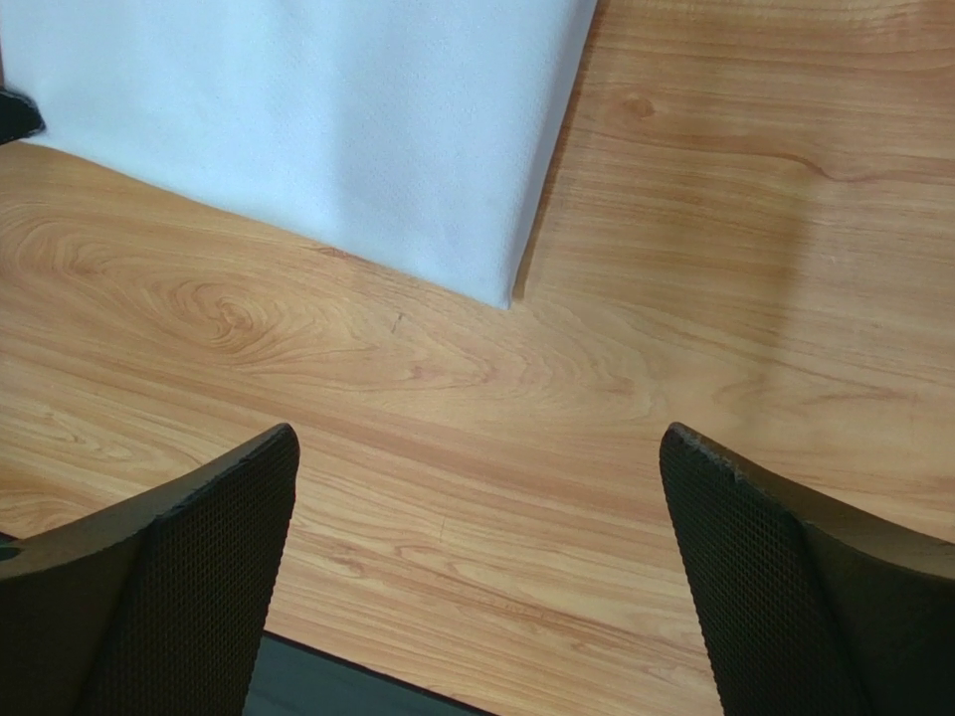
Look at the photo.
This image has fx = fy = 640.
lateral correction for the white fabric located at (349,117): left
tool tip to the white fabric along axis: 11 cm
